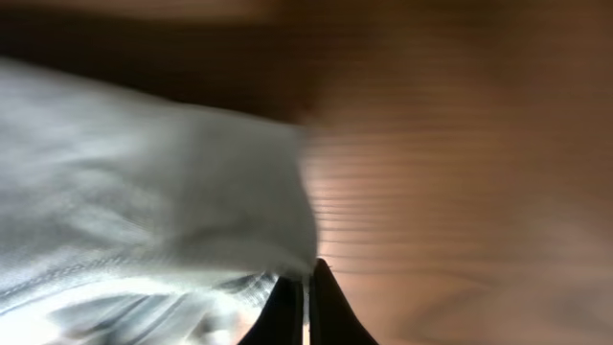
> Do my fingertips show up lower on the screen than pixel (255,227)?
yes
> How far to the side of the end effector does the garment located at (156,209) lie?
left by 2.4 in
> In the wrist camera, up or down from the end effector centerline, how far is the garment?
up by 0.1 in
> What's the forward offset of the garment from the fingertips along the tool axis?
1.5 in
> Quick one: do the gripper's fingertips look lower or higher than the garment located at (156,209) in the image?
lower
